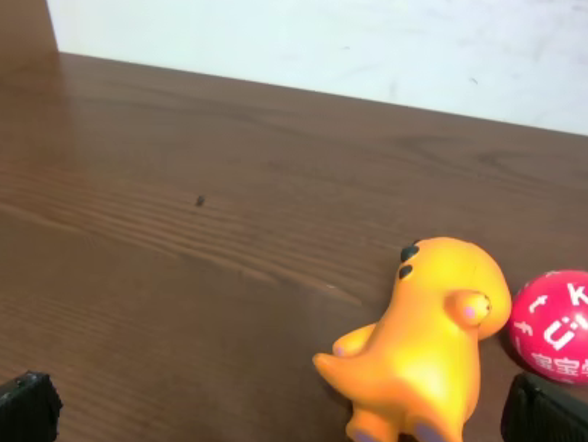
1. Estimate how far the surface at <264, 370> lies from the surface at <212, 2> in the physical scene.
~19.2 inches
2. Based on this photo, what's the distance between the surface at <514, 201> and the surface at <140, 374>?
~14.0 inches
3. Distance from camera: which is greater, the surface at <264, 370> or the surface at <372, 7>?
the surface at <372, 7>
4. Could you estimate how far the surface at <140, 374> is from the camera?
~10.5 inches
